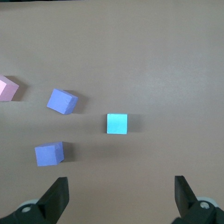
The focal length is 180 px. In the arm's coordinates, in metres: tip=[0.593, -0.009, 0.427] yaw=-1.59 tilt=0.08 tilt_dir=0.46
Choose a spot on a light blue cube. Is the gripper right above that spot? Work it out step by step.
Light blue cube: at (117, 124)
Where the gripper would land: (134, 124)
Offset right in the picture ≈ -0.047 m
Offset up in the picture ≈ 0.009 m
Picture right, in the arm's axes = (cos(yaw), sin(yaw)) = (cos(-1.59), sin(-1.59)) = (-0.019, -1.000)
Picture up, in the arm's axes = (-sin(yaw), cos(yaw)) = (1.000, -0.019)
Move = offset right * picture right + offset up * picture up = -0.047 * (-0.019, -1.000) + 0.009 * (1.000, -0.019) = (0.010, 0.047) m
Goal = tip + move = (0.593, -0.009) + (0.010, 0.047) = (0.603, 0.038) m
Distance to move = sqrt(0.010^2 + 0.047^2) = 0.048 m
Lined up (within 0.02 m)? 0.048 >= 0.02, so no
